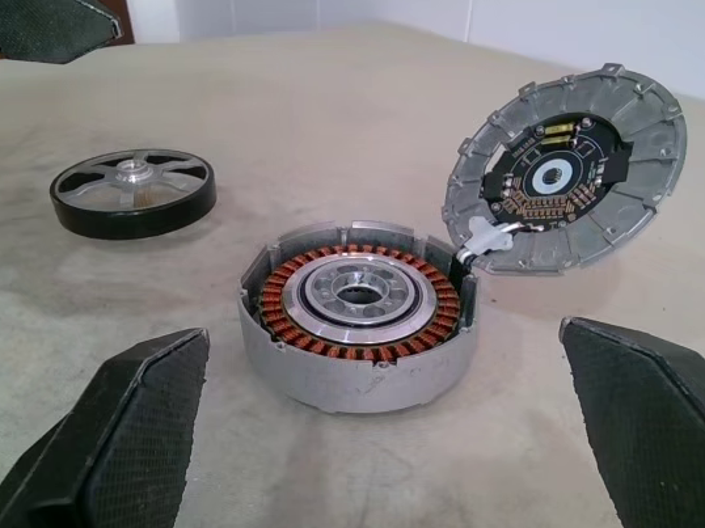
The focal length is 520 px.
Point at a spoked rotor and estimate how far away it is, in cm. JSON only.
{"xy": [133, 194], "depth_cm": 28.1}
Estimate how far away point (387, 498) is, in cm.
14.7
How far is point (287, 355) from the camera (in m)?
0.163
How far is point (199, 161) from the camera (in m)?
0.302
